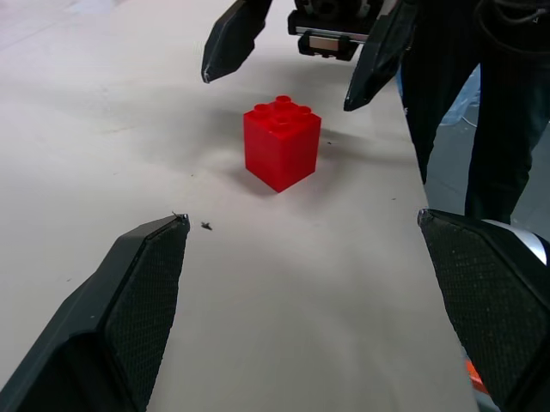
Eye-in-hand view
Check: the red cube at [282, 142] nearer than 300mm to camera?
Yes.

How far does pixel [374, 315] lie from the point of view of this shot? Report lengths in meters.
0.143m.

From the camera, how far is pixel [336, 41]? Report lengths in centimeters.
19.6cm.

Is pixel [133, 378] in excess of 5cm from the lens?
Yes.

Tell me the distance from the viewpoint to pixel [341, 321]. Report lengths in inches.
5.6in.

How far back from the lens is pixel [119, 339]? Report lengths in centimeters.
6.0cm.

